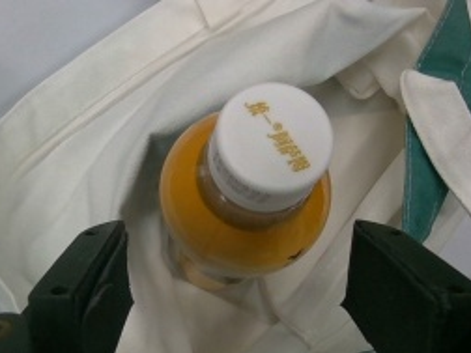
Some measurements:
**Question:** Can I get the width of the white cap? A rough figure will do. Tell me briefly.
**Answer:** Just about 3 cm.

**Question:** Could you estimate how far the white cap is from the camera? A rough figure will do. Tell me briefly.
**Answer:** Somewhere near 10 cm.

